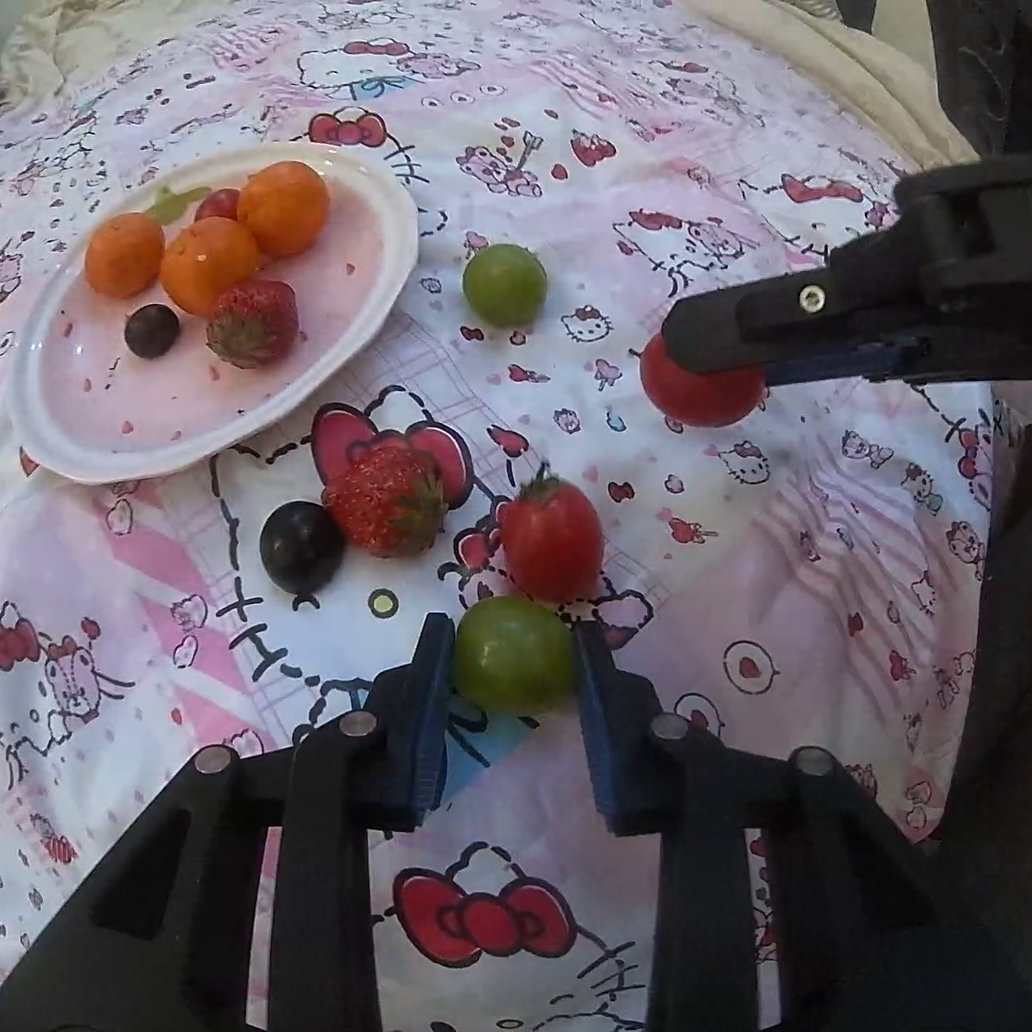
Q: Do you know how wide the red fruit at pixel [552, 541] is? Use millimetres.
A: about 26 millimetres
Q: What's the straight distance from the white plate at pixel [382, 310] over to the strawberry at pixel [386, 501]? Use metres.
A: about 0.073 metres
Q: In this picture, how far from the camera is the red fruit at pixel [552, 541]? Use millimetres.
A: about 120 millimetres
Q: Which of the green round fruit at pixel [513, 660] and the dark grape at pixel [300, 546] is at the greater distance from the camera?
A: the dark grape
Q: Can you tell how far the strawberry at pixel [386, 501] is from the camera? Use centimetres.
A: about 12.3 centimetres
